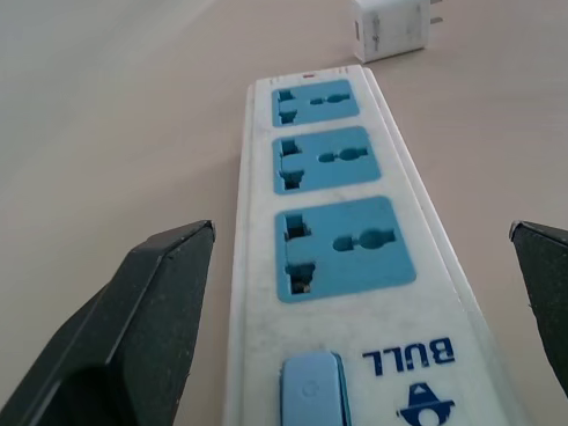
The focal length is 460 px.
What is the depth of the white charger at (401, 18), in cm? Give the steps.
Actual span ≈ 4.6 cm
Opposite edges: (354, 31), (429, 12)
Span in pixels = √((429 - 354)² + (31 - 12)²) = 77 px
Distance = focal length × actual span / span in pixels = 460 × 4.6 / 77 = 27.5 cm
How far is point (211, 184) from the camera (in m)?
0.194
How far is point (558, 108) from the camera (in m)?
0.209
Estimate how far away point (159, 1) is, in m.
0.417
